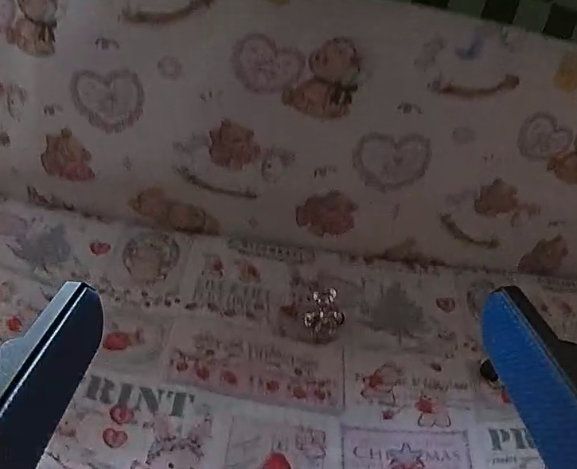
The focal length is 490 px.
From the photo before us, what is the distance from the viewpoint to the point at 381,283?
245 millimetres

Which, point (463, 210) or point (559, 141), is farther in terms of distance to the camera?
point (463, 210)

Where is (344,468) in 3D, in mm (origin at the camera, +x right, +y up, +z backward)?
(20, -89, -169)

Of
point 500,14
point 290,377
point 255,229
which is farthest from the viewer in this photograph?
point 255,229

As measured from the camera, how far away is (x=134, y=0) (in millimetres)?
172

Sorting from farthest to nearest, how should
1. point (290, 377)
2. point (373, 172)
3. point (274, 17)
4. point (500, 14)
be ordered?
1. point (373, 172)
2. point (290, 377)
3. point (274, 17)
4. point (500, 14)

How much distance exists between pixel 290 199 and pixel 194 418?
0.367ft

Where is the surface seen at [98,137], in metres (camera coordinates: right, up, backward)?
(-0.090, 0.043, -0.215)

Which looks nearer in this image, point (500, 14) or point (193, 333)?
point (500, 14)

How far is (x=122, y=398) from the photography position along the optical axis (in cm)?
17.3

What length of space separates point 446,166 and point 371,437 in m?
0.125

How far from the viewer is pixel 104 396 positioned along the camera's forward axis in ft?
0.564

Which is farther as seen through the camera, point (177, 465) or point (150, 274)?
point (150, 274)

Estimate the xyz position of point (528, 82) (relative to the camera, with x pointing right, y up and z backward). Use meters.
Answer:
(0.104, 0.062, -0.186)

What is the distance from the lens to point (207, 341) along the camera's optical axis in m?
0.201

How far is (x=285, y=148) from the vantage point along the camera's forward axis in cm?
21.5

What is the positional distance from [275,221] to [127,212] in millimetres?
76

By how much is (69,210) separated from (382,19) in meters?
0.185

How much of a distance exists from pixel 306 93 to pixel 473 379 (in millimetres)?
148

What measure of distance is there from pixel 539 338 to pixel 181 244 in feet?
0.611

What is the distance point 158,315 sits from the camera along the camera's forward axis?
0.207 metres

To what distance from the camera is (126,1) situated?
6.78 inches

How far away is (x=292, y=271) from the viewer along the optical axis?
24.1cm
